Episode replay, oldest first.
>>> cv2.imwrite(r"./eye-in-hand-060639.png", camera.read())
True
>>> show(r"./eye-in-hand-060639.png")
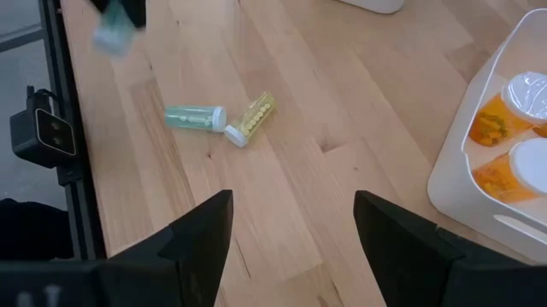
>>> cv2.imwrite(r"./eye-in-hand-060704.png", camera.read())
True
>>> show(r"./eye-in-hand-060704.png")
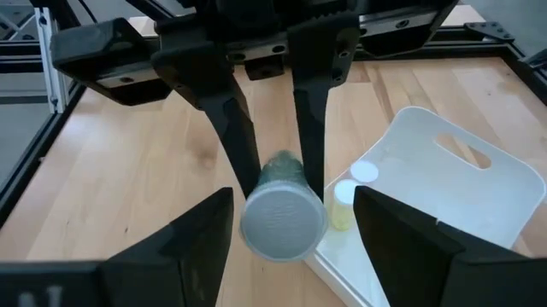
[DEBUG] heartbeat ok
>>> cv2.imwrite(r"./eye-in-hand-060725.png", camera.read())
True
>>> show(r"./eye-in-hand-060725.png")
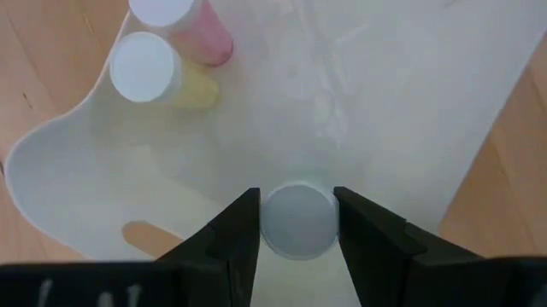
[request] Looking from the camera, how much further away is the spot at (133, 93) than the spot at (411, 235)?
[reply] 0.034 metres.
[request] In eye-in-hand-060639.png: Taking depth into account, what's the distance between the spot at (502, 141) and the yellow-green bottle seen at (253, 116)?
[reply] 0.246 metres.
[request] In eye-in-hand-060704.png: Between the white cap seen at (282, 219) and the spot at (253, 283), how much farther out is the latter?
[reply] 0.179 metres.
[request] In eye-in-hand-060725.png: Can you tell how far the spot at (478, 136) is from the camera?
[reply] 0.158 metres.
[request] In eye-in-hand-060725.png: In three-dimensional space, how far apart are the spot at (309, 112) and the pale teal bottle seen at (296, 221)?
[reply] 0.085 metres.
